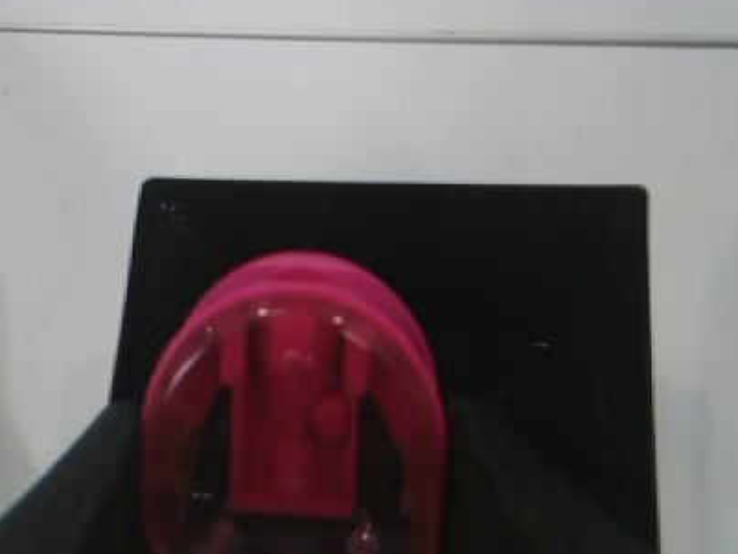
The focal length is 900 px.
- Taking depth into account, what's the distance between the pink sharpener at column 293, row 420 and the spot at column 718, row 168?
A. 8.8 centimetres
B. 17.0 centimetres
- B. 17.0 centimetres
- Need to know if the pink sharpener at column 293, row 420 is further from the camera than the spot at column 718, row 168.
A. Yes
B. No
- B. No
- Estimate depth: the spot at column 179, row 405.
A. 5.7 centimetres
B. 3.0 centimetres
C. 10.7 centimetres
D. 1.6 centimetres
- C. 10.7 centimetres
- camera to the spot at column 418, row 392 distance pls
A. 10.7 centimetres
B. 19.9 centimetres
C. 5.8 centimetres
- A. 10.7 centimetres
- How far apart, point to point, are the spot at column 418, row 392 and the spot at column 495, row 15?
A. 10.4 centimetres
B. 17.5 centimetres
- B. 17.5 centimetres
